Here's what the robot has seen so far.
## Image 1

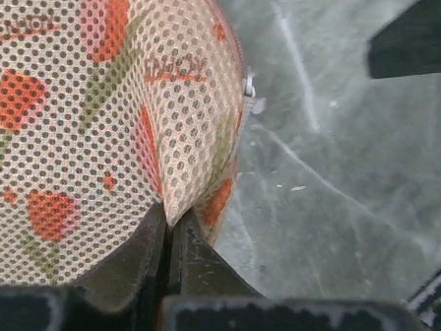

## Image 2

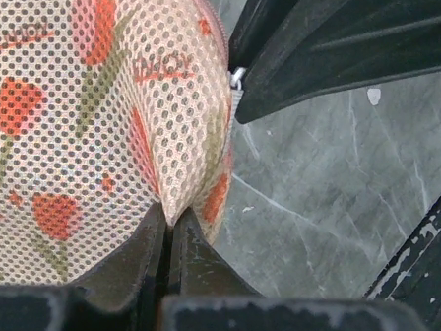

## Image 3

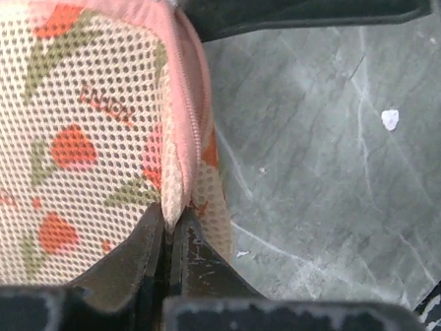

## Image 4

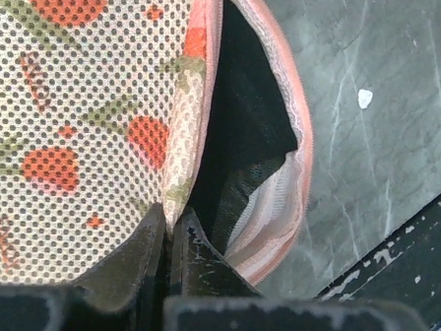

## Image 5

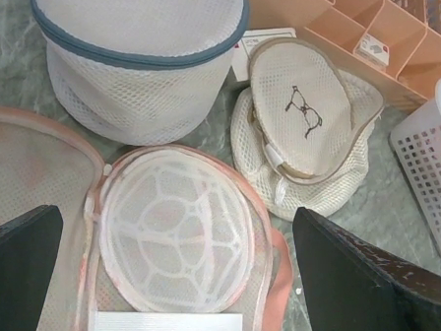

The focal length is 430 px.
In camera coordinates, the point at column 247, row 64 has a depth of 44.4 cm.
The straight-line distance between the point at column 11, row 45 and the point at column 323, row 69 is 33.3 cm.
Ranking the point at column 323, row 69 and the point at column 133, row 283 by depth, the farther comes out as the point at column 323, row 69.
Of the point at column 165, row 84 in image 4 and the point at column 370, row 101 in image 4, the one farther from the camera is the point at column 370, row 101 in image 4.
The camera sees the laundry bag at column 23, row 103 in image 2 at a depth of 14.6 cm.
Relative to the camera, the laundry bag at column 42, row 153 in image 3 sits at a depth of 16.5 cm.
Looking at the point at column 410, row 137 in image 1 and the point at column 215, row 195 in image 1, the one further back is the point at column 410, row 137 in image 1.
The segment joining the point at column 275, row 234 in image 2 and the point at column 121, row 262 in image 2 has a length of 16.9 cm.
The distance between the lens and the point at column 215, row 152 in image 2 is 12.4 cm.
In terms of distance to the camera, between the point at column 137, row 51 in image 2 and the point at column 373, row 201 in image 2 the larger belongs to the point at column 373, row 201 in image 2.
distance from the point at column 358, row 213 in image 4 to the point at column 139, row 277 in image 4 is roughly 18.1 cm
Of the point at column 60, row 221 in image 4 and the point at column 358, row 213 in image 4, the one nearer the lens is the point at column 60, row 221 in image 4.
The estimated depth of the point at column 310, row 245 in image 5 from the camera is 12.9 cm.
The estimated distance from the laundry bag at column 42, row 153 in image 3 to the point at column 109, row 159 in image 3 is 3.0 cm.
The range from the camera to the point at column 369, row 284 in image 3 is 22.7 cm.
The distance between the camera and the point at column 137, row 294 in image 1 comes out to 7.3 cm.
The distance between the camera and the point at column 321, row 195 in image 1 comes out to 22.1 cm.
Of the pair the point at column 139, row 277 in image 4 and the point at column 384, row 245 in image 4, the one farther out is the point at column 384, row 245 in image 4.
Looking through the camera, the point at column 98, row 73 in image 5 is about 27.7 cm away.
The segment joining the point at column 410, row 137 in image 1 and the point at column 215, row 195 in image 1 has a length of 13.1 cm.
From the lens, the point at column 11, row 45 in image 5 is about 35.2 cm away.
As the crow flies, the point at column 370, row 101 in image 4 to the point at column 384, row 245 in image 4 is 8.1 cm.
